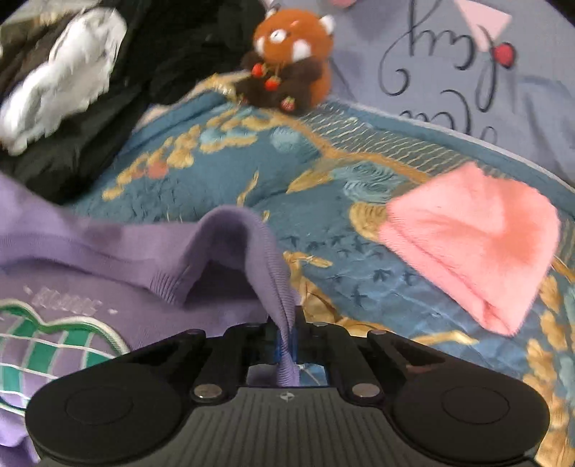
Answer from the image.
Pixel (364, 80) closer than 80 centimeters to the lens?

yes

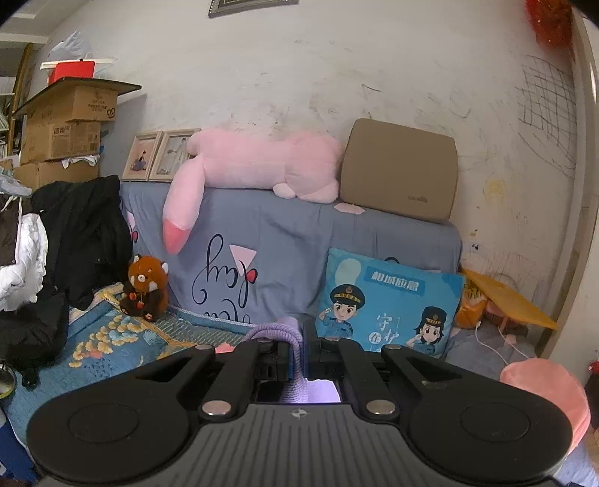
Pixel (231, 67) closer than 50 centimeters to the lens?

no

